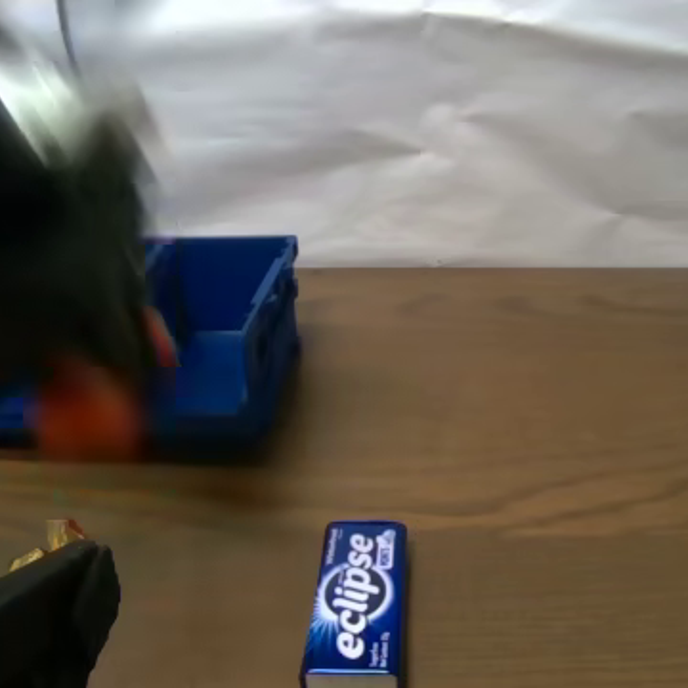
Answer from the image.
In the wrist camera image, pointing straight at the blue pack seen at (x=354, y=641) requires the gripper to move down.
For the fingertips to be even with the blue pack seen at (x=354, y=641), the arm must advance 3.4 in.
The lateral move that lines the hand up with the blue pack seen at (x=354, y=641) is 1.0 in left.
